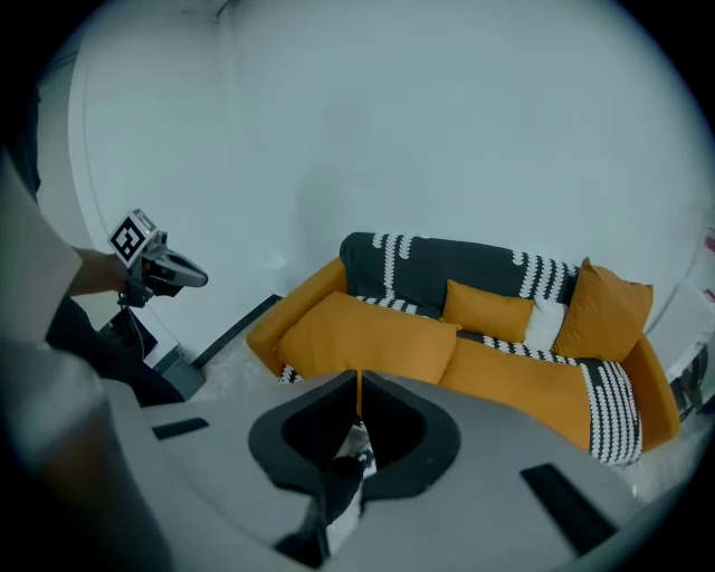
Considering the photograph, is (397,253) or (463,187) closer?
(463,187)

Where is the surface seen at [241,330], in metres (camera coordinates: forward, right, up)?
(1.251, -1.012, -0.375)

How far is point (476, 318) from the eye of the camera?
1.840 ft

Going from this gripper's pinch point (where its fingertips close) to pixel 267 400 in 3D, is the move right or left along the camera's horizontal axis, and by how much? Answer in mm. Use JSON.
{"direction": "left", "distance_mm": 30}

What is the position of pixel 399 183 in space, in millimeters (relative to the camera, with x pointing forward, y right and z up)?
(630, 166, 430)

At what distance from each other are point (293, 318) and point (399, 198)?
653mm

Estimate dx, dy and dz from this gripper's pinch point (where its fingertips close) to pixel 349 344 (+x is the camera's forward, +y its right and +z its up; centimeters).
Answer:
(34.1, -2.2, -10.7)

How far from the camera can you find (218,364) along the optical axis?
973 mm

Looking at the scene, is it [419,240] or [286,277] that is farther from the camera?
[286,277]

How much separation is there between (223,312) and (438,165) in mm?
1606

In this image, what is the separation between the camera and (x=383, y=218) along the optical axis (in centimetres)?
74.4

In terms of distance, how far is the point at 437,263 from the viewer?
66.0 cm

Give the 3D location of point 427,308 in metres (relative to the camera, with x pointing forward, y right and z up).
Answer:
(0.752, 0.316, -0.105)

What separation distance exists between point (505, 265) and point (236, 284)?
1646 millimetres

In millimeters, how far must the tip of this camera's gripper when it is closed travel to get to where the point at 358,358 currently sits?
328

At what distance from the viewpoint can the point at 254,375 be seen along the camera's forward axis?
3.024ft

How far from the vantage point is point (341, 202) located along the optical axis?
794 millimetres

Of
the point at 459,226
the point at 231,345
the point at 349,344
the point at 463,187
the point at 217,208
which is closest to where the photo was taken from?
the point at 349,344

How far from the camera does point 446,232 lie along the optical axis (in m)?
0.648

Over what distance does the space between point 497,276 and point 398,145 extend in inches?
25.55

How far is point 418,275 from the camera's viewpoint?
71.6cm

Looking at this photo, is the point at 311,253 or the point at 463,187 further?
the point at 311,253

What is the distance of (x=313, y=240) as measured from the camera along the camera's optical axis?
1.009 meters

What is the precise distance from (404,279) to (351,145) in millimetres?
655

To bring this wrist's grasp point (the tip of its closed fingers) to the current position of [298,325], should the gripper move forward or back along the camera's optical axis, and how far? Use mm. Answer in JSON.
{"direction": "forward", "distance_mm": 454}

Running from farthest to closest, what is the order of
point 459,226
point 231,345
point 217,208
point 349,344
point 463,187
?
point 231,345 → point 217,208 → point 459,226 → point 463,187 → point 349,344

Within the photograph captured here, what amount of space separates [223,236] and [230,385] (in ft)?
3.326
